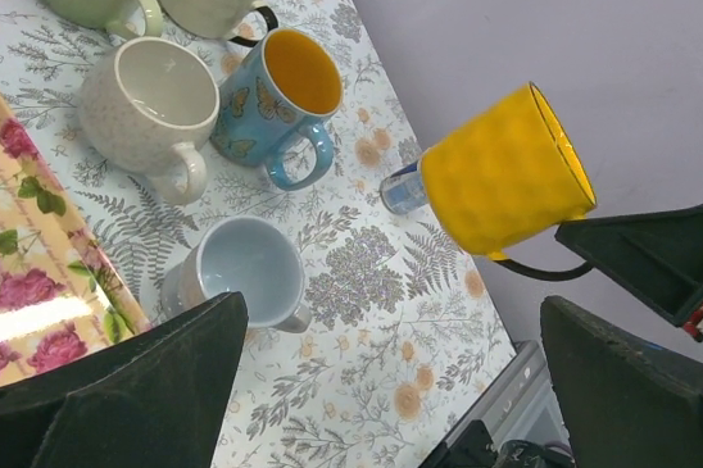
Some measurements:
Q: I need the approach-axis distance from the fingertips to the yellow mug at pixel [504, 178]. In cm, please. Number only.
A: 13.3
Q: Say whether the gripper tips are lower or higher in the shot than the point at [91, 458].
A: Higher
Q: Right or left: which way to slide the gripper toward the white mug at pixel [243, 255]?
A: left
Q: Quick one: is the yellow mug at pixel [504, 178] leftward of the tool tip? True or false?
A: False
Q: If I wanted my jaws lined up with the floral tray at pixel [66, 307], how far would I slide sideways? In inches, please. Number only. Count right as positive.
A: -9.3
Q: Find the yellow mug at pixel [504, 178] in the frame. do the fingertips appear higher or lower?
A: Lower
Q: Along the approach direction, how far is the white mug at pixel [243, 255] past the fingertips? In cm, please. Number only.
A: 17.0
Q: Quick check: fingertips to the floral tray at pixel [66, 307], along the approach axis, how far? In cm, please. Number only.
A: 11.0
